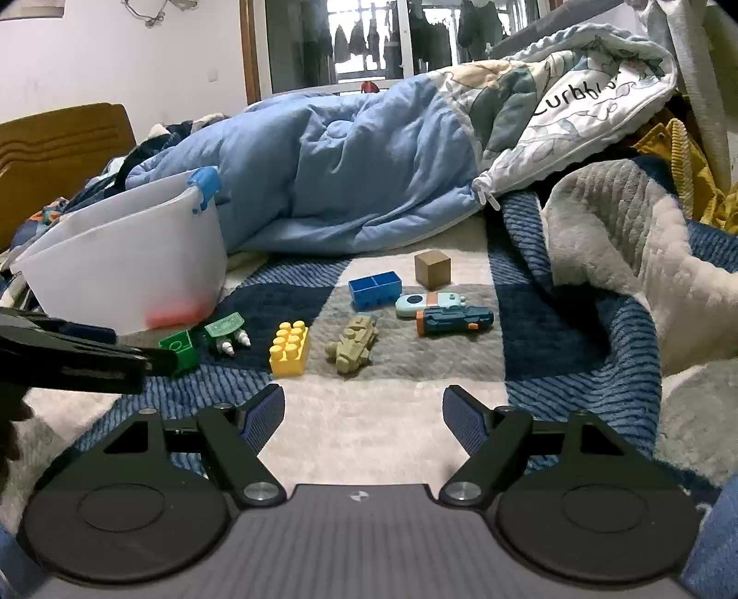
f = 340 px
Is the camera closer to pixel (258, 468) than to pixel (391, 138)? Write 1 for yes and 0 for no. 1
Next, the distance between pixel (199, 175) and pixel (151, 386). 22.1 centimeters
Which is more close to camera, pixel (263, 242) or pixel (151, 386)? pixel (151, 386)
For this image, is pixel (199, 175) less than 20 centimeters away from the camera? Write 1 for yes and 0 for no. 0
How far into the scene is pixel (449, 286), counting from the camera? 35.0 centimeters
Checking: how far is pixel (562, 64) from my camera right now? 32.2 centimeters
